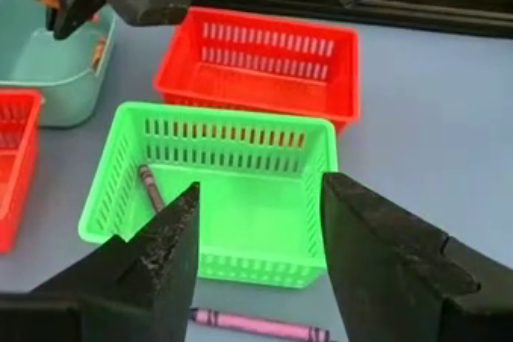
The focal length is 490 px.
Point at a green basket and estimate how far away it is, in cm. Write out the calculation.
Pixel: (254, 156)
Edge pixels: (199, 274), (217, 110)
Span in pixels = sqrt((217 - 199)^2 + (274 - 110)^2) = 165 px
Physical span: about 11.2 cm
Depth = focal length * physical span / span in pixels = 490 * 11.2 / 165 = 33.3 cm
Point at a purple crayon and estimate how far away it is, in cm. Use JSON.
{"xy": [215, 318], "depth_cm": 29.4}
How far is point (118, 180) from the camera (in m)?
0.333
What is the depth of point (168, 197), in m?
0.359
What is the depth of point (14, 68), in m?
0.451
